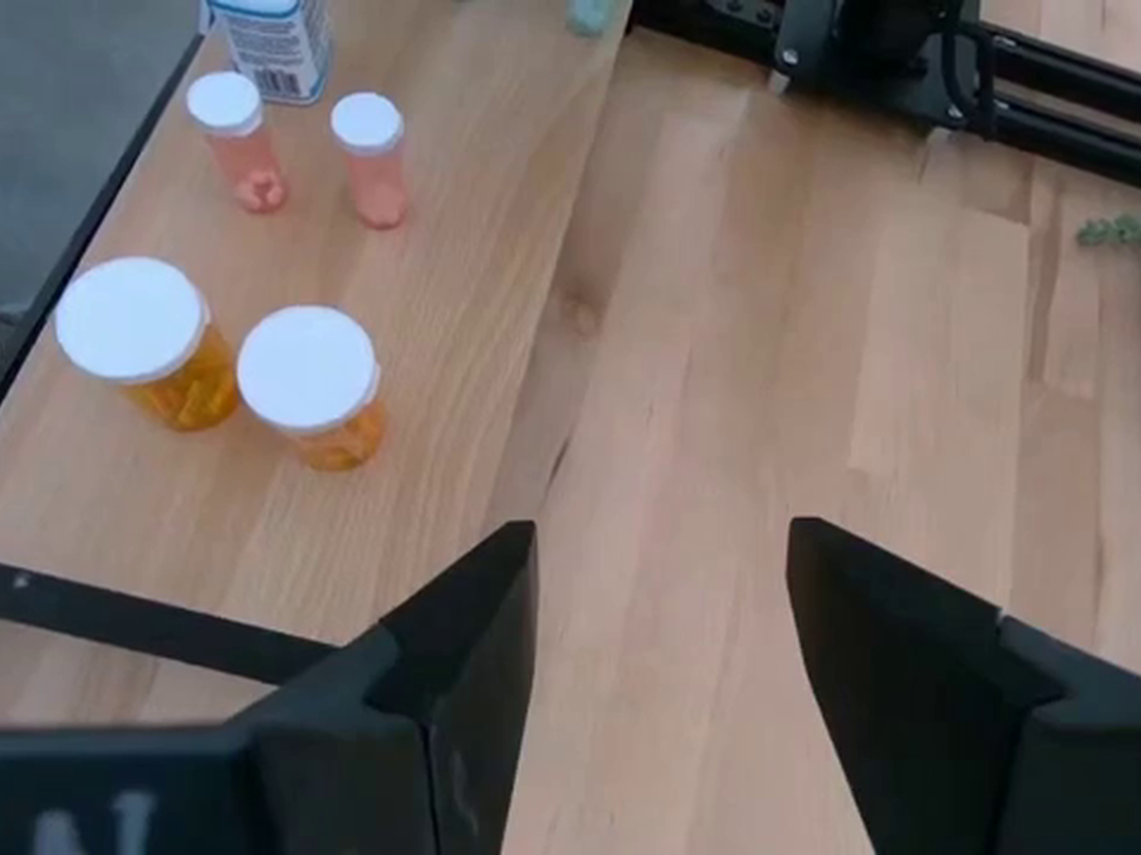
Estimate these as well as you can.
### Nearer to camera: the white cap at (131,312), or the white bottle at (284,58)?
The white cap is the nearer one.

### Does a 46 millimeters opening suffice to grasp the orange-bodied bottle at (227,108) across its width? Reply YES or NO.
YES

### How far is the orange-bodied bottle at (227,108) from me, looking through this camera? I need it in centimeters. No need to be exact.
The camera is 30 centimeters from the orange-bodied bottle at (227,108).

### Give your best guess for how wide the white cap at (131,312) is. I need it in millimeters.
Somewhere near 43 millimeters.

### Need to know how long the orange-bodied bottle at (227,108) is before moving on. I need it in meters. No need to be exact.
close to 0.06 meters

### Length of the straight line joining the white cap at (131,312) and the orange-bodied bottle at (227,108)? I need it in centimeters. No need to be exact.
About 10 centimeters.

